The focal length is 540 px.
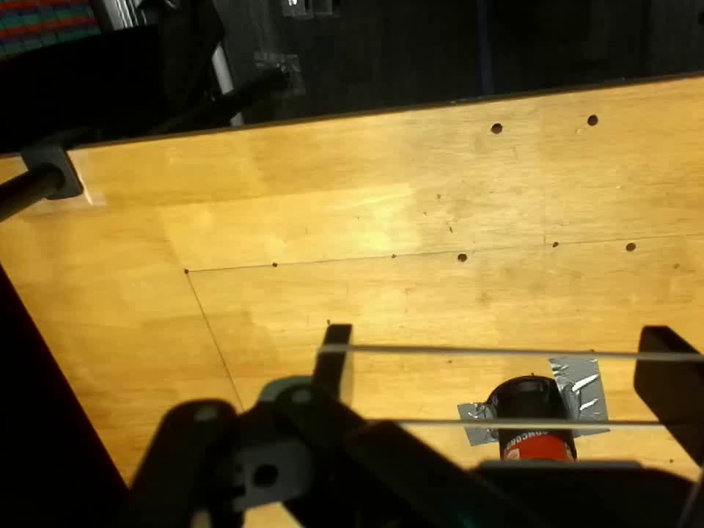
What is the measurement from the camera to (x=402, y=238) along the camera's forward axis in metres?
0.531

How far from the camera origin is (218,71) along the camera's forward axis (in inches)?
54.82

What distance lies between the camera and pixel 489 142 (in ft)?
1.518

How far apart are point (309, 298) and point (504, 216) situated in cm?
22.8

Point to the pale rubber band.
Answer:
(507, 351)

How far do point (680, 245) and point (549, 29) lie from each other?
0.880 metres

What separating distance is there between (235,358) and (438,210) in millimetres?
320

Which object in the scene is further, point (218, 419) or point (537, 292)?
point (537, 292)

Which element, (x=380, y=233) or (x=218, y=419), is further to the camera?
(x=380, y=233)

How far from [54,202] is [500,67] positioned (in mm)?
1013

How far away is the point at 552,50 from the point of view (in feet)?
3.949

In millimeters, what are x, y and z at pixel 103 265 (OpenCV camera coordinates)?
(-275, 2, 622)

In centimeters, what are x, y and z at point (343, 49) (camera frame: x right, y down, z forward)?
(-1.8, -51.3, 129.5)

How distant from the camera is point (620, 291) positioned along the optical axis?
51.4 centimetres

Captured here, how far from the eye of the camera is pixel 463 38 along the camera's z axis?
122.9 cm

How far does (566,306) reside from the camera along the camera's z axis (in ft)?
1.758

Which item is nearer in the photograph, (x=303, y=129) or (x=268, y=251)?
(x=303, y=129)

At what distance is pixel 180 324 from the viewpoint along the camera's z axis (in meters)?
0.650
